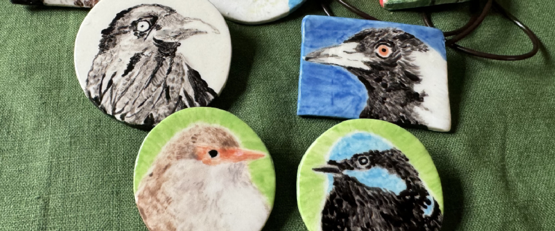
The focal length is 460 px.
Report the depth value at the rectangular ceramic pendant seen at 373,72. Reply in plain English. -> The depth is 13.6 cm.
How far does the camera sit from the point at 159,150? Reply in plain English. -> 11.9 cm from the camera.
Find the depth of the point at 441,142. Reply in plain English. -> It's 13.5 cm away.
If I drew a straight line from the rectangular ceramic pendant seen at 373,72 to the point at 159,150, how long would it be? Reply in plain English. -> Estimated: 6.5 cm.
